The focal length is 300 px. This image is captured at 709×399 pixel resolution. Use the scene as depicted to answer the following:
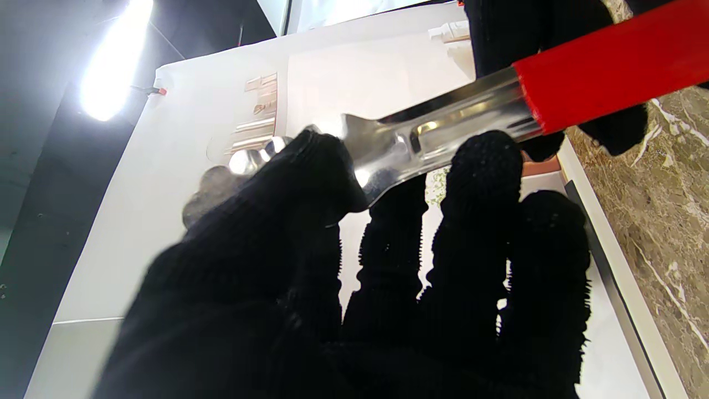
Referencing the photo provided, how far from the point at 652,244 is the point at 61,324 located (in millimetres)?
1112

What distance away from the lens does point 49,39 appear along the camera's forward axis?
53.15 inches

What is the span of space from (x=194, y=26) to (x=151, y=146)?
7.273 ft

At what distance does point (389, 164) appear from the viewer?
0.347 ft

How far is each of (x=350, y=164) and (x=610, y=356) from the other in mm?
589

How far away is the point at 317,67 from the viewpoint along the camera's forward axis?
96.7 cm

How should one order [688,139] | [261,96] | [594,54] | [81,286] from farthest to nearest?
[261,96], [81,286], [688,139], [594,54]

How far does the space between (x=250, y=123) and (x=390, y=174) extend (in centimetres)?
90.7

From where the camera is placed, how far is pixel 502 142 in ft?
0.267

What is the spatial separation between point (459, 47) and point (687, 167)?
690 millimetres

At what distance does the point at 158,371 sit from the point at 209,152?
955 millimetres

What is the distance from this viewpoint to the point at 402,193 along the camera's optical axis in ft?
0.406

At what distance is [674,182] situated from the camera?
315 mm

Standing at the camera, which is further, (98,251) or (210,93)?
(210,93)

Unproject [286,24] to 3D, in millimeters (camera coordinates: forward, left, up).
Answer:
(2580, 616, 1541)

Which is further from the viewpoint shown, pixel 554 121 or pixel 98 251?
pixel 98 251

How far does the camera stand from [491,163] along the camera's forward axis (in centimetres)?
8.0

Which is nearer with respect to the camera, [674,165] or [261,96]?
[674,165]

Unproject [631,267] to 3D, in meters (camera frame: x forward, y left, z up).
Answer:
(0.415, -0.378, -0.088)

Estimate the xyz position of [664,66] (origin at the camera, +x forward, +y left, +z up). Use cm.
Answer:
(8.1, -8.4, 3.8)

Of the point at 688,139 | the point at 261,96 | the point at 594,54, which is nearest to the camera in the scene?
the point at 594,54

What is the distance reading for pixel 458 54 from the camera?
84.2cm

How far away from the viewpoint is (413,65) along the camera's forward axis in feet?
2.840
